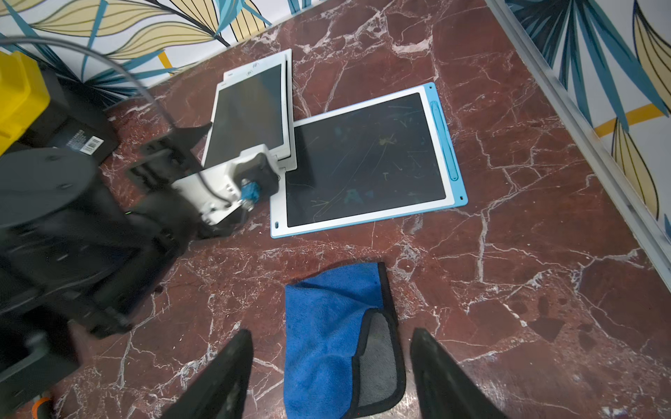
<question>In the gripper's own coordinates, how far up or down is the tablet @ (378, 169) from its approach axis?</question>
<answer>The up/down move of the end effector in its own frame that lines it up with the tablet @ (378, 169) is 25 millimeters down.</answer>
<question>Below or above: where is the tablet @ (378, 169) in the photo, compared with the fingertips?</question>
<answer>The tablet @ (378, 169) appears above the fingertips in the photo.</answer>
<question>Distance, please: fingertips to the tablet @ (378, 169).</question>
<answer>I estimate 290 millimeters.</answer>
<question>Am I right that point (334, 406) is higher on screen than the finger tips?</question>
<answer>No.</answer>
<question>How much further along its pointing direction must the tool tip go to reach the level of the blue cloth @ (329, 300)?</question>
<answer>The blue cloth @ (329, 300) is 155 millimeters ahead.</answer>
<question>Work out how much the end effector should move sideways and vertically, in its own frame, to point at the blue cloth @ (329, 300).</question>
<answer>Shift 2 millimeters to the left and 145 millimeters down.</answer>
